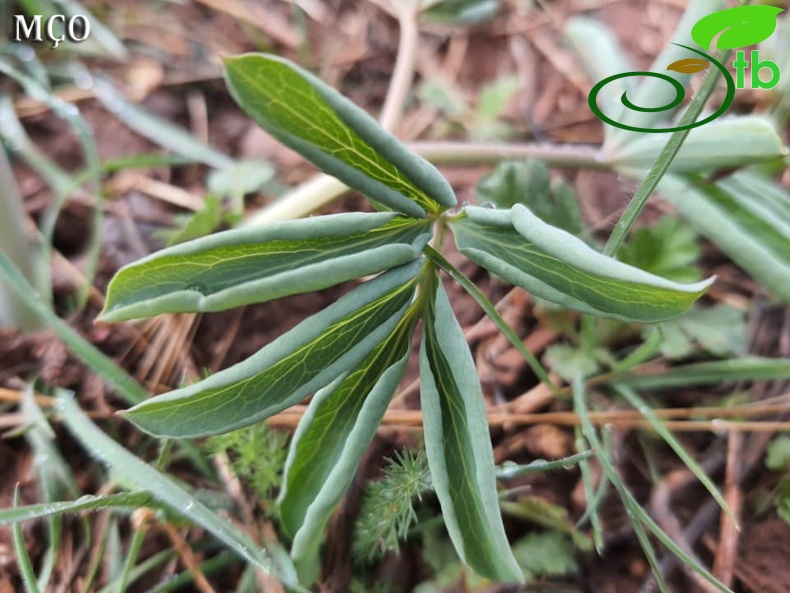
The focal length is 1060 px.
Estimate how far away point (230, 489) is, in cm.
20.1
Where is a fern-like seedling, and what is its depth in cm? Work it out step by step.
Pixel: (391, 505)
Endpoints: (362, 560), (419, 450)
Size in the image = √((419 − 362)² + (560 − 450)²) = 124 px
Actual size ≈ 2.1 cm
Depth = focal length × actual size / size in the image = 1060 × 2.1 / 124 = 18.0 cm
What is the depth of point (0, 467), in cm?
20.5
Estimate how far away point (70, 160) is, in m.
0.261
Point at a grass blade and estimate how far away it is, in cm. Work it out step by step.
Pixel: (167, 490)
Endpoints: (59, 402), (303, 590)
Size in the image = √((303 − 59)² + (590 − 402)²) = 308 px
Actual size ≈ 5.1 cm
Depth = focal length × actual size / size in the image = 1060 × 5.1 / 308 = 17.6 cm
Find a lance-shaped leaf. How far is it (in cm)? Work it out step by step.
Pixel: (262, 264)
Endpoints: (109, 294), (430, 231)
Size in the image = √((430 − 109)² + (294 − 231)²) = 327 px
Actual size ≈ 4.6 cm
Depth = focal length × actual size / size in the image = 1060 × 4.6 / 327 = 14.9 cm
